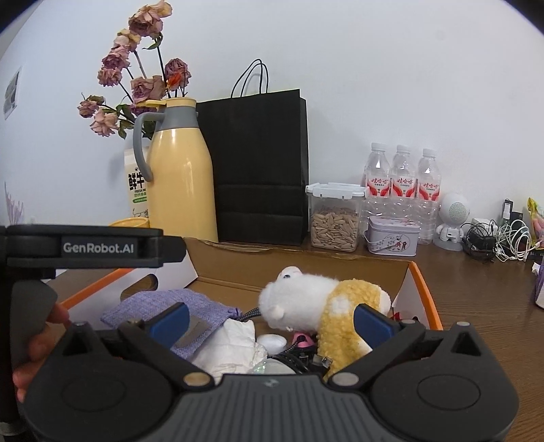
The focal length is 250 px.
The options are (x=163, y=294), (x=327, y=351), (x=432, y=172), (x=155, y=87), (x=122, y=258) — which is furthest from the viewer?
(x=432, y=172)

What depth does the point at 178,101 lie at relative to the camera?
1.297ft

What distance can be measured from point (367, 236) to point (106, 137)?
36.11 inches

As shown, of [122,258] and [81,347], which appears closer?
[81,347]

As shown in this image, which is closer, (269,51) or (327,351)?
(327,351)

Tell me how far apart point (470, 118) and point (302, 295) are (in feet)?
2.108

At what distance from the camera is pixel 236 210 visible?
0.565m

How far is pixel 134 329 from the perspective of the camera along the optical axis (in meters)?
0.078

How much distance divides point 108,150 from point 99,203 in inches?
8.63

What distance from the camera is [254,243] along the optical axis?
0.568m

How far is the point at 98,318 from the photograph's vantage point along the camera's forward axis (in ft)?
0.723

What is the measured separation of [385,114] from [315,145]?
19.5cm

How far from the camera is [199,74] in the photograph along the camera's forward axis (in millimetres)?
575

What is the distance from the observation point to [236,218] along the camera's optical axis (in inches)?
22.34

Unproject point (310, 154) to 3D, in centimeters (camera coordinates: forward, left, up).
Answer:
(58.8, -9.2, 22.3)

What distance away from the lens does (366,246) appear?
52.7 cm

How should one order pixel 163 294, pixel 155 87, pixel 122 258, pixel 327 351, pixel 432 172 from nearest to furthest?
pixel 122 258 → pixel 327 351 → pixel 163 294 → pixel 155 87 → pixel 432 172

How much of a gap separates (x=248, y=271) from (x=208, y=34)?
26.86 inches

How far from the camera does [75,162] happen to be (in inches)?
31.18

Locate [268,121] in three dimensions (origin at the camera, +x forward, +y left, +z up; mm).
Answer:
(480, 10, 256)

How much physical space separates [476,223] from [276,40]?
27.22 inches

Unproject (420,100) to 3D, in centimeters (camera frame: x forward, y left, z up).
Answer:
(46.4, -36.1, 35.4)

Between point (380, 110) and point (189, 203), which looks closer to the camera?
point (189, 203)
